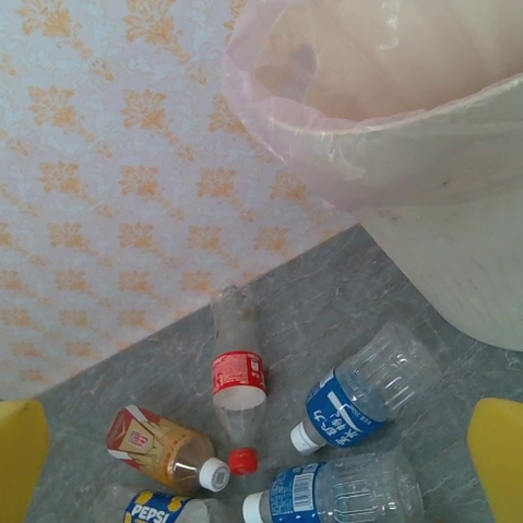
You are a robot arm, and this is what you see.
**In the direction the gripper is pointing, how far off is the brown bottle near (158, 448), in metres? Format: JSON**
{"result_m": 0.273}

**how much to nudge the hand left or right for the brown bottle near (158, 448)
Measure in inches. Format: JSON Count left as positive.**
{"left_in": 4.4}

